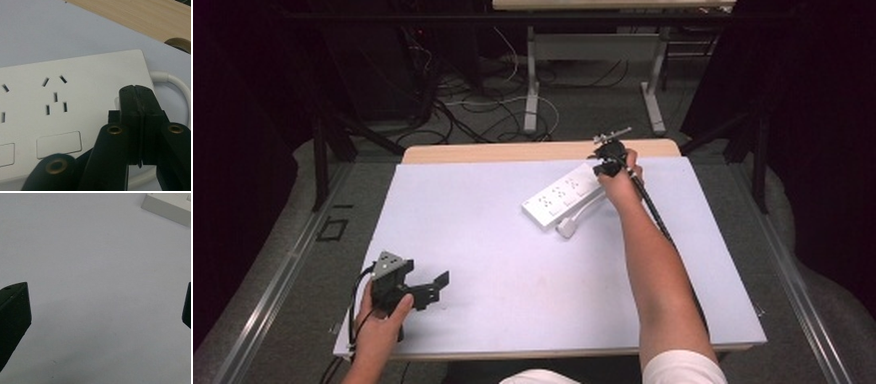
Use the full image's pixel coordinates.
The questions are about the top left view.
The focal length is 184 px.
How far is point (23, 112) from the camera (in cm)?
13.4
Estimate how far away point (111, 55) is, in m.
0.159
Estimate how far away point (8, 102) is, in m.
0.136
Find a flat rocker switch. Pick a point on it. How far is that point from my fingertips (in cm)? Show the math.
Where the fingertips would meet: at (132, 100), depth ~ 11.2 cm
Flat rocker switch: at (58, 144), depth ~ 12.5 cm
Ahead = object depth - fingertip depth = 12.5 - 11.2 = 1.3 cm
Right of the fingertips ~ -5.0 cm
Down from the fingertips ~ 3.1 cm
Straight-line distance = sqrt(ahead**2 + right**2 + down**2) = sqrt(1.3**2 + (-5.0)**2 + 3.1**2) = 6.0 cm
